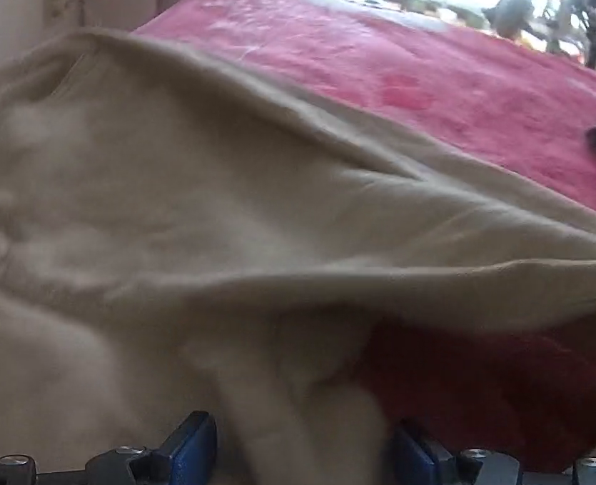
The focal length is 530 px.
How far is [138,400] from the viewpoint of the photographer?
0.510 feet

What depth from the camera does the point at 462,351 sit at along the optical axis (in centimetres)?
19.8

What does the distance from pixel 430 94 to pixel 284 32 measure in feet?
0.576

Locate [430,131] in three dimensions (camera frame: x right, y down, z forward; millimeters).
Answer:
(99, -85, 390)

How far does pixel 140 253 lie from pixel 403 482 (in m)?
0.144

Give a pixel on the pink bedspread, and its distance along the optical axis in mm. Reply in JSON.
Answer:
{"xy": [446, 76], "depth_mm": 492}

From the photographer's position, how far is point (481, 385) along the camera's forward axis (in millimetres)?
191

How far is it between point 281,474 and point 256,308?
5.4cm

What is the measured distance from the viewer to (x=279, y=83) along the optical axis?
317mm

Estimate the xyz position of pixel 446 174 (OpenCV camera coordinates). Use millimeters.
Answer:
(72, -34, 254)

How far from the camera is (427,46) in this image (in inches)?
22.13

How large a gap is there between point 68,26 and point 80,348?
1449mm

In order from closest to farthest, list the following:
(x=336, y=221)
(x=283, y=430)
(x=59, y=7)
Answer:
1. (x=283, y=430)
2. (x=336, y=221)
3. (x=59, y=7)

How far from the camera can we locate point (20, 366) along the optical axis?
0.529 ft

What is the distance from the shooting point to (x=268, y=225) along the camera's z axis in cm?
22.9

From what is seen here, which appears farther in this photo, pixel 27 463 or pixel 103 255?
pixel 103 255

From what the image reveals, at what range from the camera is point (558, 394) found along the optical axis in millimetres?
190

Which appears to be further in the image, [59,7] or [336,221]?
[59,7]
